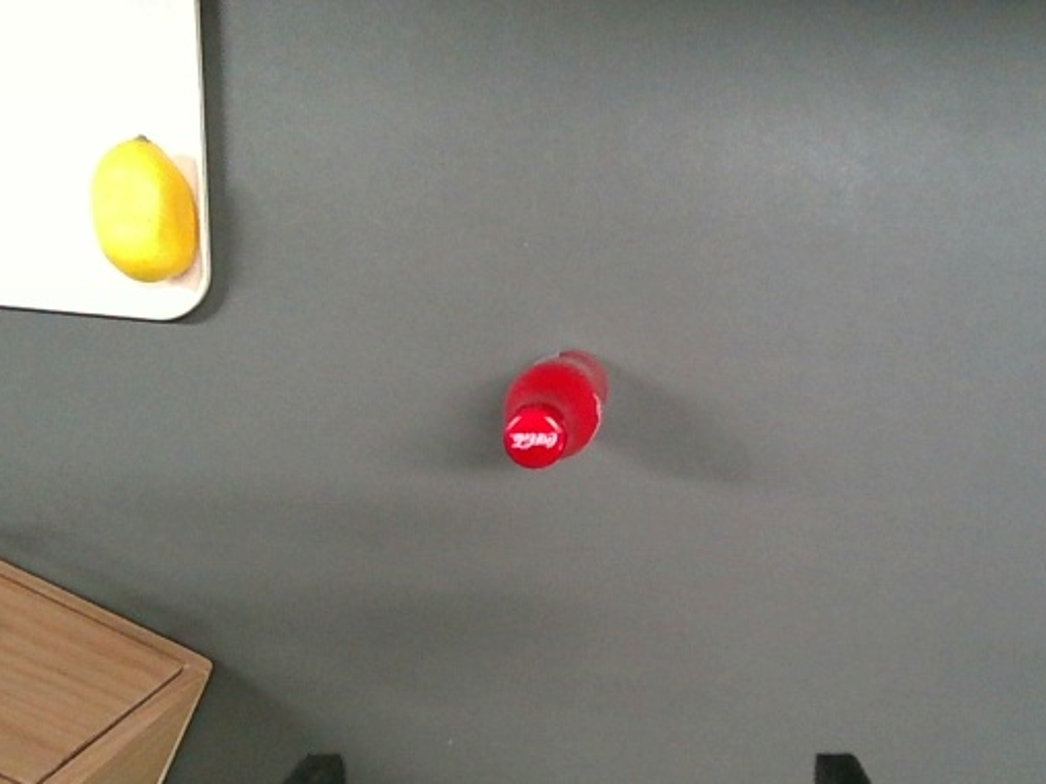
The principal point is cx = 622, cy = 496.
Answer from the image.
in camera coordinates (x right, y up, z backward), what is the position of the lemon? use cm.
(-28.3, 17.2, -46.6)
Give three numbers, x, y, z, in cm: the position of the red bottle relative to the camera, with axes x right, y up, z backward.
(-3.5, 3.8, -36.3)
